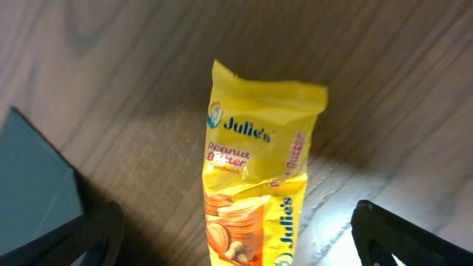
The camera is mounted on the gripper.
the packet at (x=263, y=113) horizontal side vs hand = Right
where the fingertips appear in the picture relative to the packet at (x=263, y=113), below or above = Below
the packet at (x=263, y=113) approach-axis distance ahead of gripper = 2.9 centimetres
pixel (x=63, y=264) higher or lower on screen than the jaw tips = Lower
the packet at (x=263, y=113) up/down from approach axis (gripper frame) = Up by 3.4 centimetres
